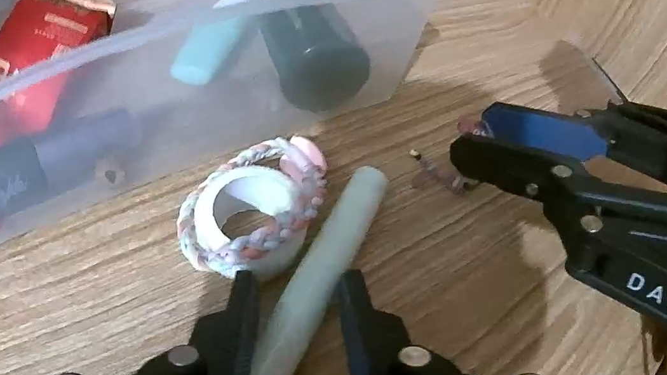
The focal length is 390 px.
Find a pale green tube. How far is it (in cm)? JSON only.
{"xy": [302, 305], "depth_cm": 11.8}
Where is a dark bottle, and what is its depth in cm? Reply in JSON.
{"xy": [323, 67], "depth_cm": 14.8}
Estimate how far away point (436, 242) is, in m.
0.156
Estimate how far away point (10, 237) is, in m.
0.129
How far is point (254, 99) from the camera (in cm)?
14.4
